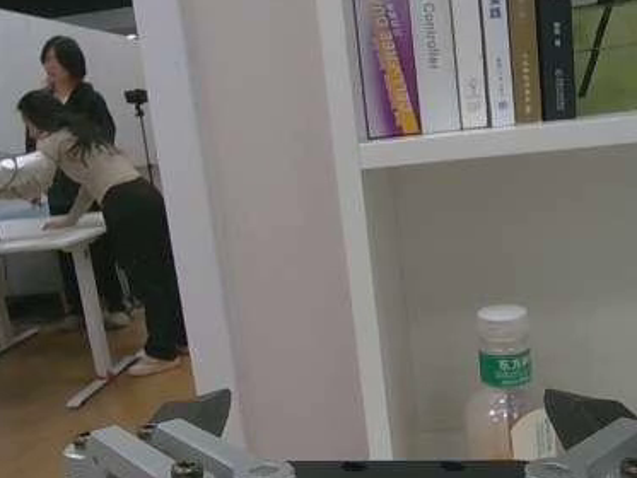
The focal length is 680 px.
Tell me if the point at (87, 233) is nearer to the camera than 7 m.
Yes.
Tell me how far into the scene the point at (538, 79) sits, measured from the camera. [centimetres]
49.9 cm.
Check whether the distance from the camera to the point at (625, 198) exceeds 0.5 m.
Yes.
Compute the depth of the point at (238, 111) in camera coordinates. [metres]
Somewhere near 0.753 m.
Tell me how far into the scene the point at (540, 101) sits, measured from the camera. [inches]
Depth: 19.8 in.
